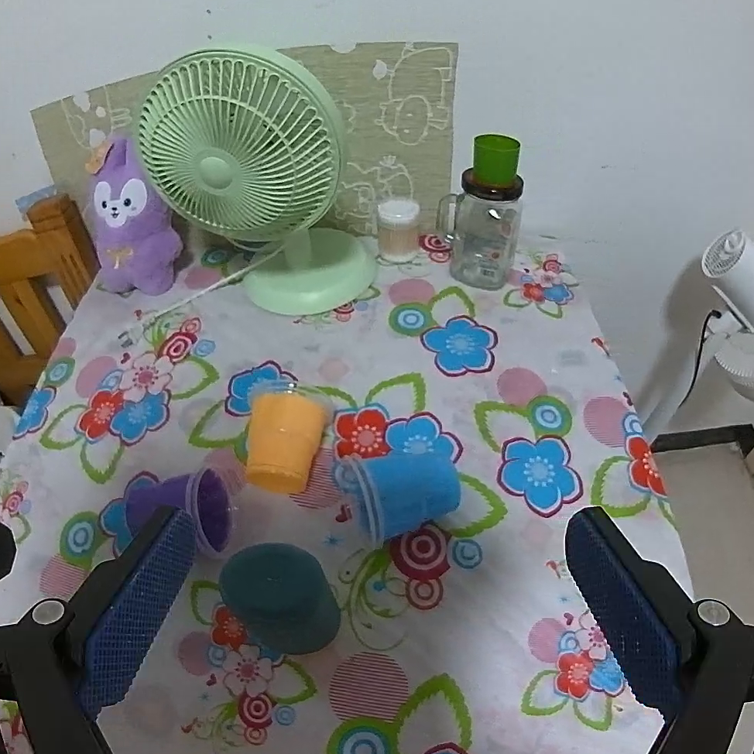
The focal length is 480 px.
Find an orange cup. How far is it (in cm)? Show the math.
Position in the image: (285, 432)
Edge pixels: (247, 434), (319, 449)
Apparent size = sqrt((319 - 247)^2 + (449 - 434)^2) = 74 px
Actual size: about 6.3 cm
Distance from the camera = focal length * actual size / apparent size = 480 * 6.3 / 74 = 40.9 cm
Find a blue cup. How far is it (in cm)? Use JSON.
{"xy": [403, 494], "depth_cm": 34.3}
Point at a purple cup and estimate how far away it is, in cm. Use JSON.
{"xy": [210, 512], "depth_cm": 38.3}
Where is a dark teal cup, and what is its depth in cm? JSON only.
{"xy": [279, 597], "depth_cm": 24.8}
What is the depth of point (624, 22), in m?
0.43
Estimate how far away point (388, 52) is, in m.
0.48
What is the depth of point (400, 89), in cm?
52.3
